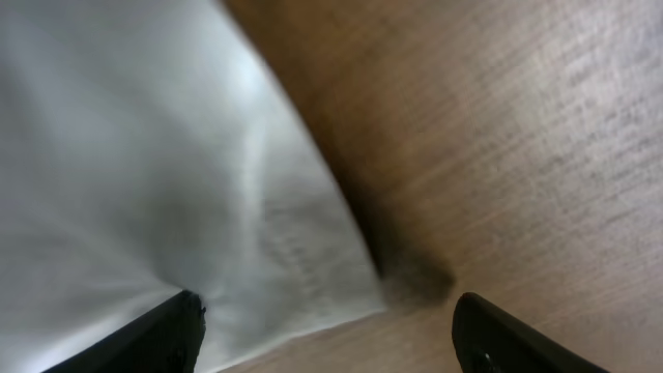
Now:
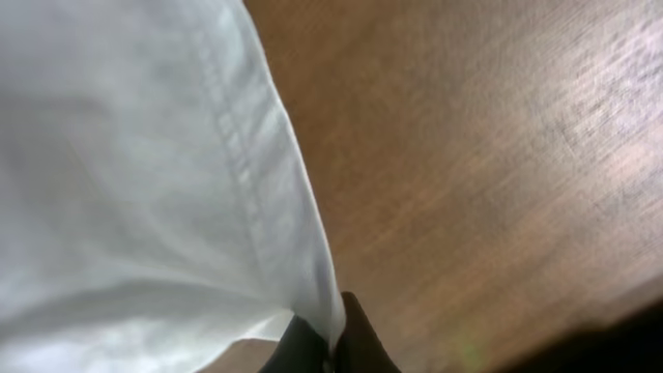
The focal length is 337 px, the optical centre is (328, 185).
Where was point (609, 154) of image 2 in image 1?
out of view
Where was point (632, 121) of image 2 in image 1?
out of view
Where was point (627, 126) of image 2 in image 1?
out of view
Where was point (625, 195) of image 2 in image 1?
out of view
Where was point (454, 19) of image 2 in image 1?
out of view
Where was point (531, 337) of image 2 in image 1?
out of view
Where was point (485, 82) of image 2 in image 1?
out of view
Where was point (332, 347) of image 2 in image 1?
on the gripper
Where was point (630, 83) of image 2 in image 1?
out of view
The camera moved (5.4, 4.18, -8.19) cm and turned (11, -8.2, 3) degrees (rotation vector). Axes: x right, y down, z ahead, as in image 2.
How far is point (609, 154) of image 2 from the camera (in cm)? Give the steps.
Match in image 1: out of view, so can't triangulate
Estimated depth ≈ 15.2 cm
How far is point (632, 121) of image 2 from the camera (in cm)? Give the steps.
Match in image 1: out of view, so can't triangulate
Estimated depth ≈ 14.6 cm
